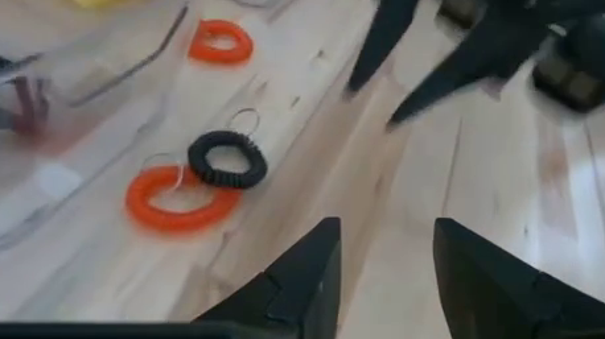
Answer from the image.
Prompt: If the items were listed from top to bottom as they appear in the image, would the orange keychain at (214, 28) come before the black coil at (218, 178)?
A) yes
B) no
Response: A

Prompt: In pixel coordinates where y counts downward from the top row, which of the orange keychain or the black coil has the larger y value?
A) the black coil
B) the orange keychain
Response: A

